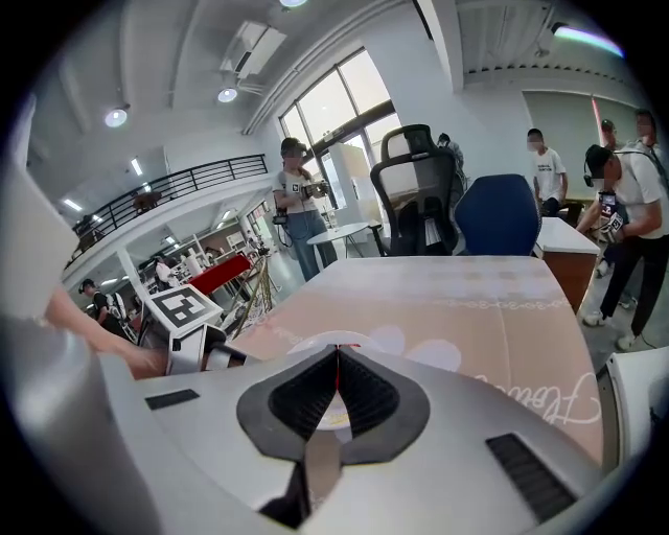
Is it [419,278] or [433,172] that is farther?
[433,172]

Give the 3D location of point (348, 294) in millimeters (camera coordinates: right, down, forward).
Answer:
(27, 66, 381)

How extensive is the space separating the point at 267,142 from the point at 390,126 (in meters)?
4.155

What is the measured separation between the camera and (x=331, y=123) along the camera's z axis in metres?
3.346

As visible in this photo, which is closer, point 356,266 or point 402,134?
point 356,266

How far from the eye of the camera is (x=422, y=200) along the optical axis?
839mm

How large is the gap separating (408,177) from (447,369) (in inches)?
35.36

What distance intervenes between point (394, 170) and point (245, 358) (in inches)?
37.03

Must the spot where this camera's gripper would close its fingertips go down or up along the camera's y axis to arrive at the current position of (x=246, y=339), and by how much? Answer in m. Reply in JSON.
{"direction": "down", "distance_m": 0.123}

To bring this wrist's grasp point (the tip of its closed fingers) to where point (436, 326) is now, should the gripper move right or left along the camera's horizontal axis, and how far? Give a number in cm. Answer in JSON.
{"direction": "right", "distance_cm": 16.0}

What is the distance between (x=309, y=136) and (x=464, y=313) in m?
5.485

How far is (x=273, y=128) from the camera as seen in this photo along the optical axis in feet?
12.900

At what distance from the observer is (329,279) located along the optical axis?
0.486 metres

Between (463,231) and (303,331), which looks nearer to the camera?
(303,331)

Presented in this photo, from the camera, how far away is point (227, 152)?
390.6cm

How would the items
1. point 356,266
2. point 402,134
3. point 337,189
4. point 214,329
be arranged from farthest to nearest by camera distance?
point 337,189, point 402,134, point 356,266, point 214,329

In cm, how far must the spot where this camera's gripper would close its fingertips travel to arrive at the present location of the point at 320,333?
19.6

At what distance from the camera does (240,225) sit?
690.8cm

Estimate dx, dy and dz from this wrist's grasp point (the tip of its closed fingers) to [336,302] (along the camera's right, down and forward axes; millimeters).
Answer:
(3, 30, 260)

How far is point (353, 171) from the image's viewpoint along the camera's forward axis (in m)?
2.741

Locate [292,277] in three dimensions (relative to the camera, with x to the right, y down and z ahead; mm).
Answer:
(-909, 201, 3071)

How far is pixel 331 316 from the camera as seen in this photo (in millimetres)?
327

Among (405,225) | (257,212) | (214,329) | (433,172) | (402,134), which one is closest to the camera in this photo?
(214,329)

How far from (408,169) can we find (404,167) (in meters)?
0.027

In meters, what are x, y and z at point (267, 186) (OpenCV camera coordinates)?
(-2.439, -2.804, 4.829)

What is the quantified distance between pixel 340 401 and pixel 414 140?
1.017 metres

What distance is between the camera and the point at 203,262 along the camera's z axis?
375.4 cm
